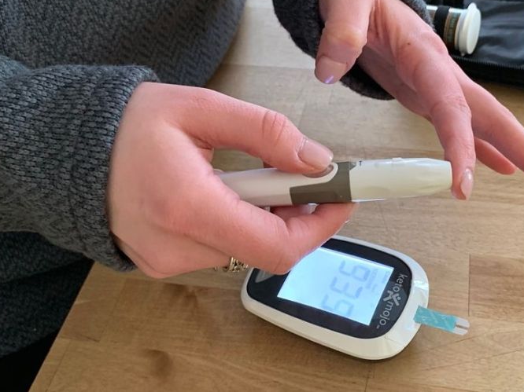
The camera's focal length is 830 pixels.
Between the test strip vial at pixel 457,27 and the white and black meter at pixel 345,298, the one more in the foreground is the white and black meter.
In this photo, of the white vial lid at pixel 469,29 and the lancing device at pixel 342,182, the more distant one is the white vial lid.
The segment joining the lancing device at pixel 342,182 and the test strip vial at pixel 457,27 has a length of 173 millimetres.
Out of point 46,16 and point 10,126, the one further from the camera is point 46,16.
